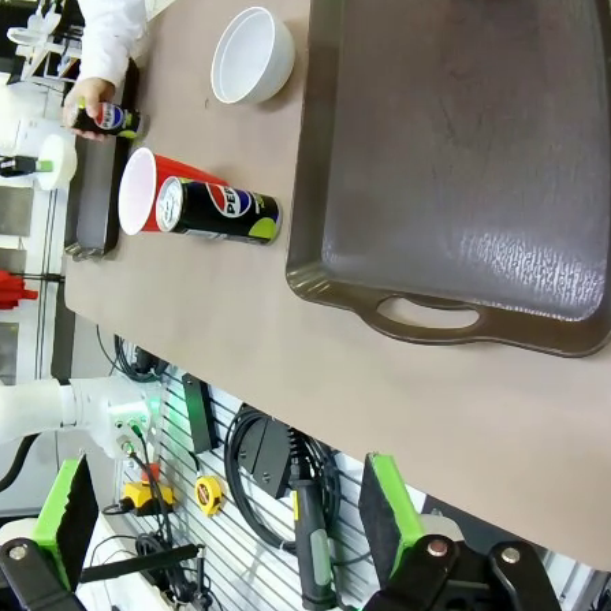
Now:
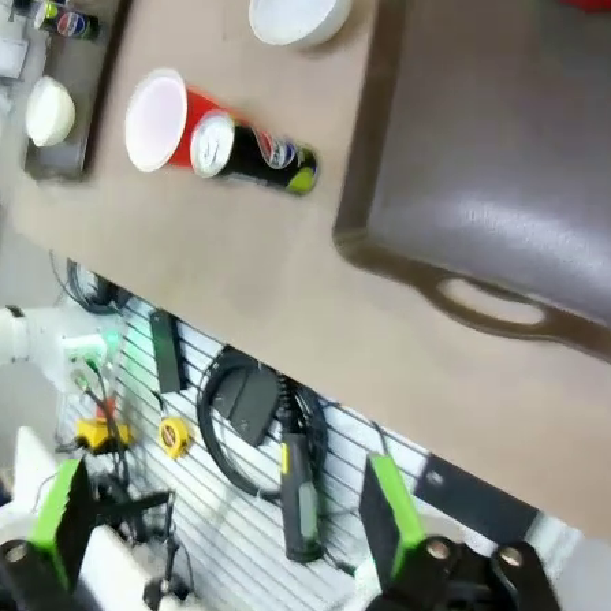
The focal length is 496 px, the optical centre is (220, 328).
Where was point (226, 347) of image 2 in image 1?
[243, 403]
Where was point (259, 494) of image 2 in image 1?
[282, 546]
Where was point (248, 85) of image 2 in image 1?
[224, 149]
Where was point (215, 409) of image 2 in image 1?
[241, 465]
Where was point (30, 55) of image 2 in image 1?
hidden
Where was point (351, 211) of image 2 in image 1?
[303, 248]
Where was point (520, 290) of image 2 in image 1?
[457, 296]
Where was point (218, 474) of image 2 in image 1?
[247, 530]
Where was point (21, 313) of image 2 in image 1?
[67, 382]
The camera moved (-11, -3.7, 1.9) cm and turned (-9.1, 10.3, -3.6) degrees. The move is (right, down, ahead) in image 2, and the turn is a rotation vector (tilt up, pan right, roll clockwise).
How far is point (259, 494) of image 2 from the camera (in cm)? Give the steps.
Match in image 1: (282, 546)
Lens distortion: too large to triangulate
Depth by eye ≈ 70.2 cm
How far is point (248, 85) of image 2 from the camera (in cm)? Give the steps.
Match in image 1: (224, 149)
Lens distortion: too large to triangulate
Depth by eye ≈ 50.9 cm
